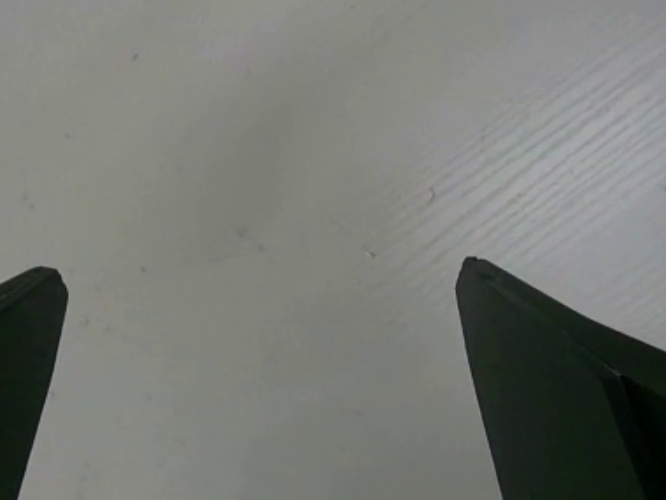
depth at the spot at pixel (439, 283) (centimetres): 29.9
viewer distance to the spot at pixel (554, 151) (centimetres): 28.6
closest between the spot at pixel (312, 276) and the spot at pixel (652, 204): spot at pixel (652, 204)
range to the spot at pixel (290, 346) (centimetres): 32.2
depth at the spot at pixel (120, 132) (centimetres): 36.6
